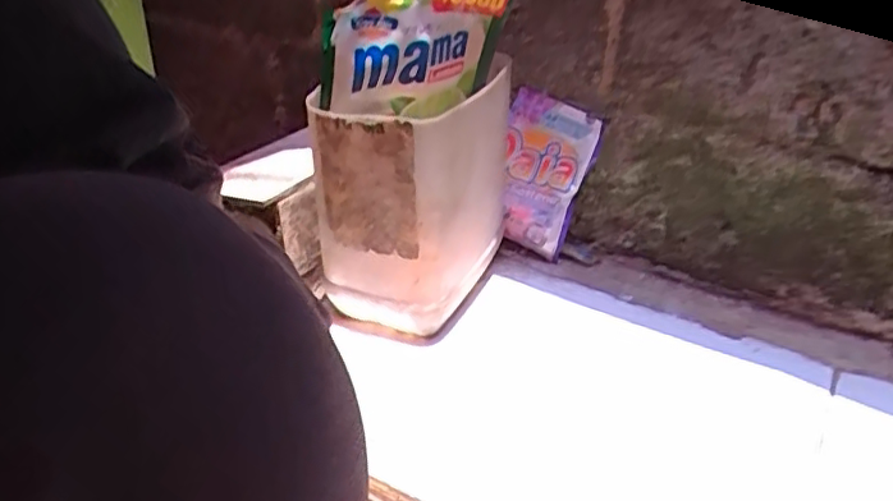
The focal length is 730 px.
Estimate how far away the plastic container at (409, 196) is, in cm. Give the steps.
Edge pixels: (506, 55), (341, 312)
Actual size ≈ 25.7 cm
Apparent size = √((506 − 341)² + (312 − 55)²) = 305 px
Distance from the camera = focal length × actual size ÷ apparent size = 730 × 25.7 ÷ 305 = 61.5 cm
